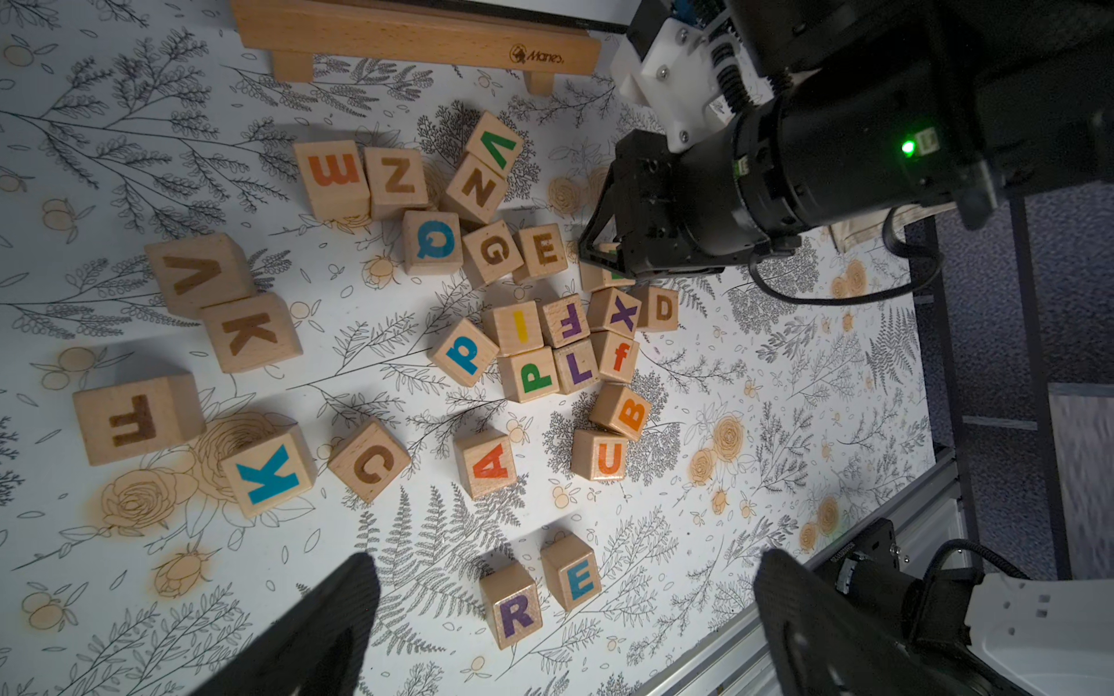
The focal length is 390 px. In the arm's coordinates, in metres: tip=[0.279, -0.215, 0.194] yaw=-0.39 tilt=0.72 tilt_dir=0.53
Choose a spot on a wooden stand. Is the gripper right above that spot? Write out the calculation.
Wooden stand: pixel (416, 42)
Going straight down, the gripper lands at: (432, 452)
Offset right in the image ≈ -0.025 m
Offset up in the image ≈ 0.207 m
Image right, in the arm's axes = (cos(yaw), sin(yaw)) = (cos(-0.39), sin(-0.39)) = (0.925, -0.380)
Image up, in the arm's axes = (-sin(yaw), cos(yaw)) = (0.380, 0.925)
Move = offset right * image right + offset up * image up = -0.025 * (0.925, -0.380) + 0.207 * (0.380, 0.925) = (0.056, 0.201) m
New position = tip + move = (0.279, -0.215) + (0.056, 0.201) = (0.335, -0.014) m
Distance to move = sqrt(0.056^2 + 0.201^2) = 0.209 m
Lined up (within 0.02 m)? 0.209 >= 0.02, so no
